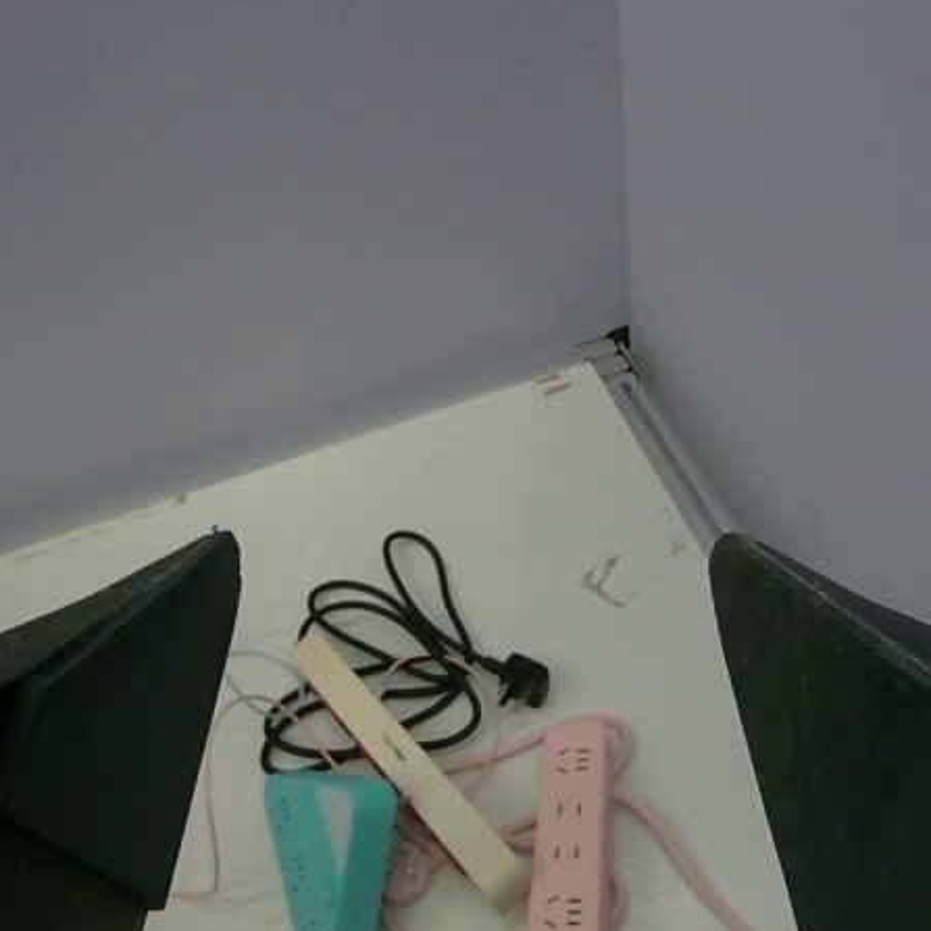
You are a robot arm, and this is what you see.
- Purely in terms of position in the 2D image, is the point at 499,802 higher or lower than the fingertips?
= lower
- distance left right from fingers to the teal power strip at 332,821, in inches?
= 3.6 left
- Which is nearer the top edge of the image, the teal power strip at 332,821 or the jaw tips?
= the jaw tips
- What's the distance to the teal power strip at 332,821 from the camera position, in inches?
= 20.0
